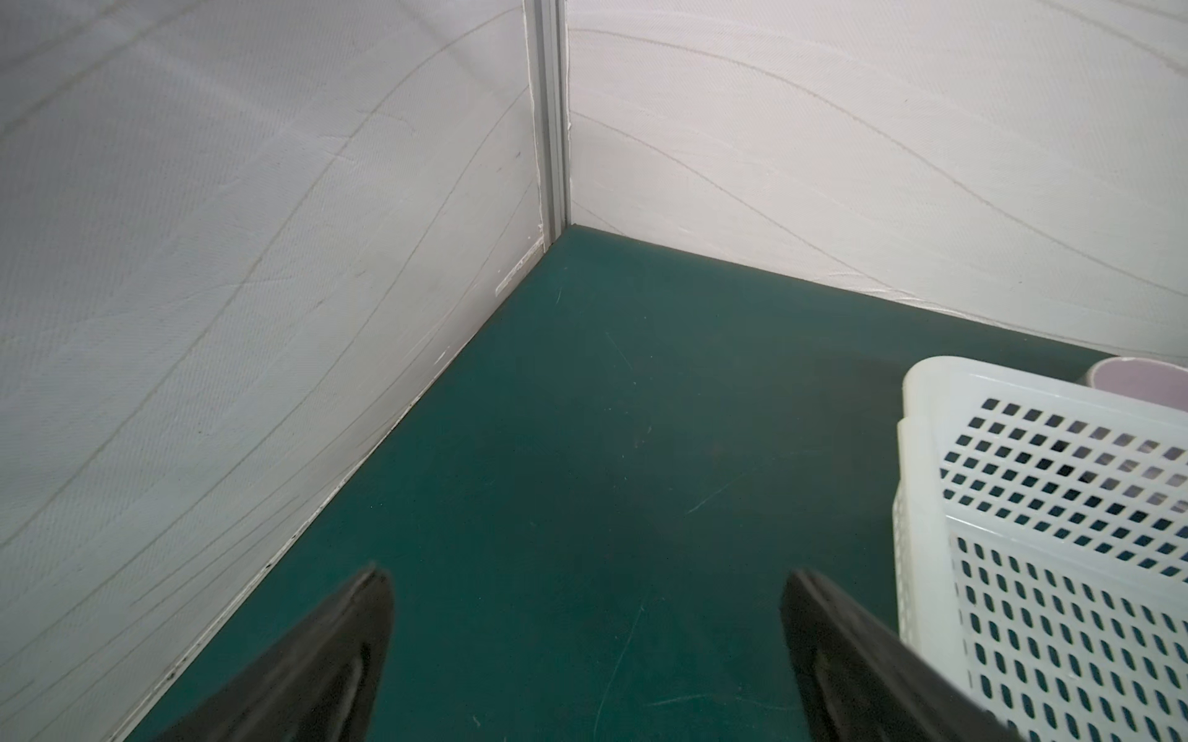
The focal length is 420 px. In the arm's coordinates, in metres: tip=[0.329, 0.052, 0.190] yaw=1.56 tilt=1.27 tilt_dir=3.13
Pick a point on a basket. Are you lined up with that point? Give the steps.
Basket: pixel (1041, 501)
Spot straight below the gripper: (590, 721)
Gap right in the image ≈ 0.287 m
Gap up in the image ≈ 0.094 m
Image right, in the arm's axes = (cos(yaw), sin(yaw)) = (cos(1.56), sin(1.56)) = (0.011, 1.000)
Image up, in the arm's axes = (-sin(yaw), cos(yaw)) = (-1.000, 0.011)
Move = gap right × image right + gap up × image up = 0.287 × (0.011, 1.000) + 0.094 × (-1.000, 0.011) = (-0.091, 0.288) m
New position = tip + move = (0.329, 0.052) + (-0.091, 0.288) = (0.238, 0.340) m
Distance to move = √((-0.091)² + 0.288²) = 0.302 m
Lined up (within 0.02 m)? 0.302 ≥ 0.02, so no
